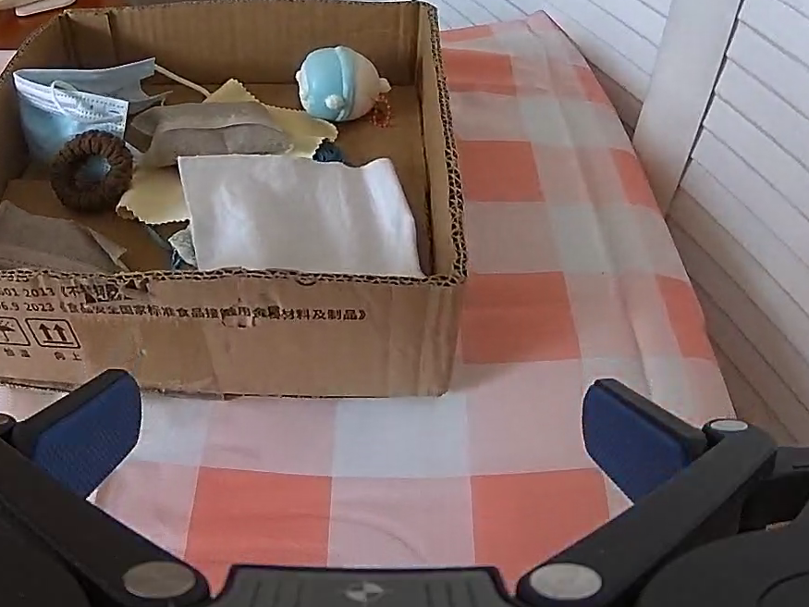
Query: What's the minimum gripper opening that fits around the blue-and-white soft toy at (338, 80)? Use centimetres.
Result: It's about 4.9cm across.
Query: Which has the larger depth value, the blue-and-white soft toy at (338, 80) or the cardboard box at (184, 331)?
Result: Looks like the blue-and-white soft toy.
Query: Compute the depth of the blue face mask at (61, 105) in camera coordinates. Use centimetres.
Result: Estimated at 34.8cm.
